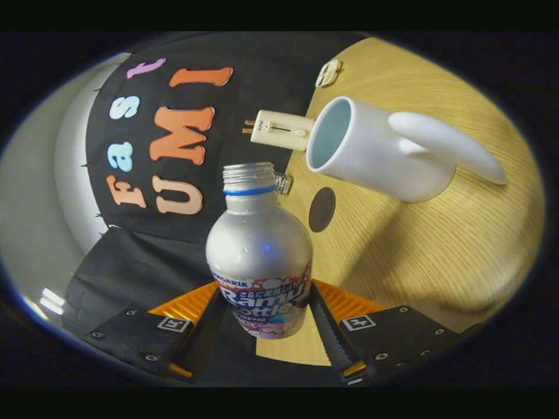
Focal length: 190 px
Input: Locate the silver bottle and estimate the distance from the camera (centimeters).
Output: <259, 245>, 9.4 cm
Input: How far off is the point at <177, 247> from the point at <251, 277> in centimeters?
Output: 136.7 cm
